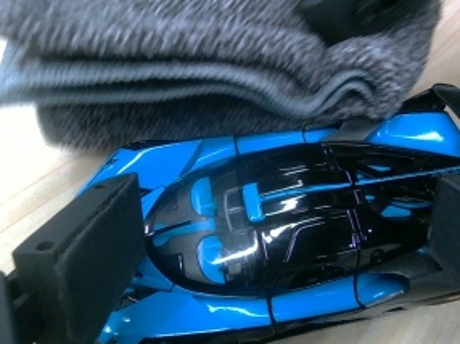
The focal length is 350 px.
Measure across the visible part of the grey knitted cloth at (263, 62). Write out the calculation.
Actual span ≈ 13.2 cm
Opposite edges: (2, 62), (423, 62)
Span in pixels = 423 − 2 = 421 px
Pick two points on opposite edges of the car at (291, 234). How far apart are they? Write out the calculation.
Actual span ≈ 6.3 cm
Opposite edges: (272, 132), (309, 329)
Span in pixels = √((309 − 272)² + (329 − 132)²) = 200 px
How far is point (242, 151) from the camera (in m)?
0.12
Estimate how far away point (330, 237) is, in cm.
9.3
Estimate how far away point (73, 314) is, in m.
0.06
